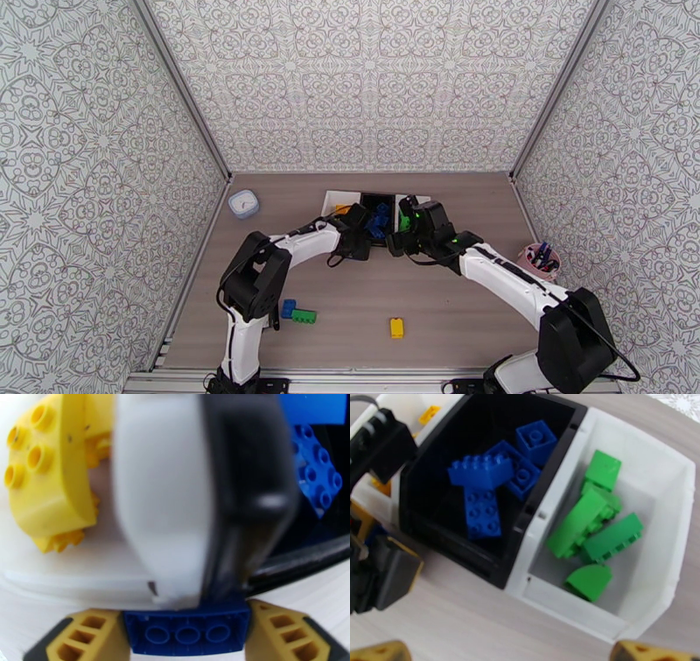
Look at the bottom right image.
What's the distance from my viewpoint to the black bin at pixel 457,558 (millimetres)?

208 mm

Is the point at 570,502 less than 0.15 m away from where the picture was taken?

No

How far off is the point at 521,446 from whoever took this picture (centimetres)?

24.6 cm

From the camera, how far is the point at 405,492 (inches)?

7.7 in

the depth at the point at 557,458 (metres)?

0.189 m

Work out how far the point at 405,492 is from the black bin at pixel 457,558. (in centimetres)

7.5 cm

